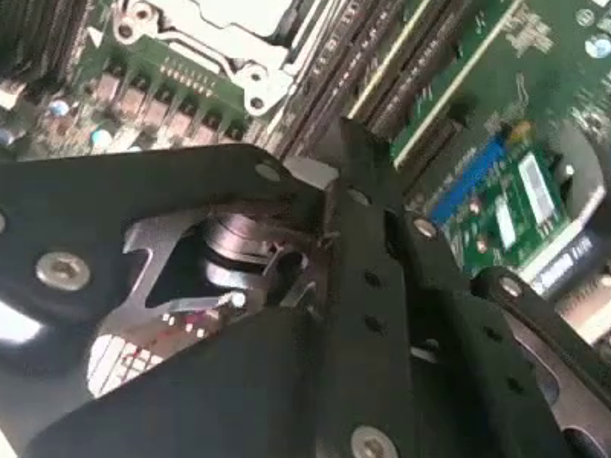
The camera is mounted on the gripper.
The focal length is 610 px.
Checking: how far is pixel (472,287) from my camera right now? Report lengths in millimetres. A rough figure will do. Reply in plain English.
Its depth is about 125 millimetres.
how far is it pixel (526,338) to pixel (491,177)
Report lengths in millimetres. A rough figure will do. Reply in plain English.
approx 115 millimetres
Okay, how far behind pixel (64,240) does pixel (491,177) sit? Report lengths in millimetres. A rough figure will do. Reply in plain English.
About 139 millimetres.
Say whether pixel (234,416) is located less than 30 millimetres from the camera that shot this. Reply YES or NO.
NO.
